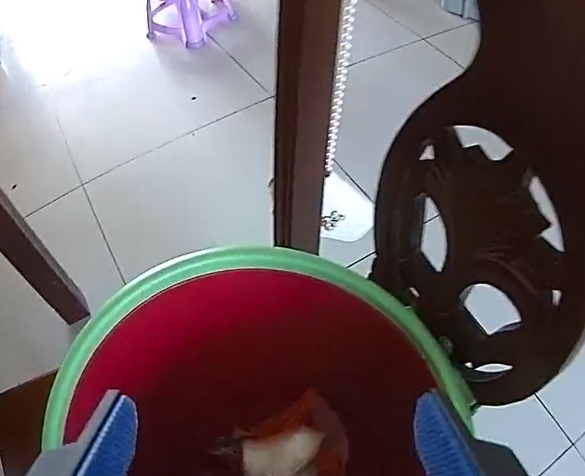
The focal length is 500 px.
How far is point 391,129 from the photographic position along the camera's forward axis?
50.56 inches

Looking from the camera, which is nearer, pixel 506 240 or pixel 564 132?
pixel 564 132

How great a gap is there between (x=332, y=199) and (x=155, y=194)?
0.810 m

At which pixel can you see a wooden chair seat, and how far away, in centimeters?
[20,410], 47.0 centimeters

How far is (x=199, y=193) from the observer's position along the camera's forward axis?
1.190m

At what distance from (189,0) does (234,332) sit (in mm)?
1452

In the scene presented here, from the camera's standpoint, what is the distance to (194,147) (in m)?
1.281

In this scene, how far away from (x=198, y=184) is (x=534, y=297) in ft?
3.460

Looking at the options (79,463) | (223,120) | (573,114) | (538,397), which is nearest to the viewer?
(79,463)

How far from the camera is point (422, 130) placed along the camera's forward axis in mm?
263

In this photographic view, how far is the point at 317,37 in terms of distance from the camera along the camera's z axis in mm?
315

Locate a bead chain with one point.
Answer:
(346, 26)

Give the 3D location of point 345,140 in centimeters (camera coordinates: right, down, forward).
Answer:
(13.5, -25.0, 126.8)

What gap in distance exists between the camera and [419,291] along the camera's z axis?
0.310 m

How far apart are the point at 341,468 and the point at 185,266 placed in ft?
0.627

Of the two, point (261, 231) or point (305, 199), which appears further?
point (261, 231)

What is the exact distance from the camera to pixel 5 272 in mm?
1097

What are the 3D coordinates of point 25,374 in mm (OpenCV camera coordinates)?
(-572, 286, 943)

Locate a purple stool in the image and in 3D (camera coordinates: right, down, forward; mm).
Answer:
(191, 2), at (-322, -774, 1496)

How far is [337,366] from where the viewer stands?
1.143 feet
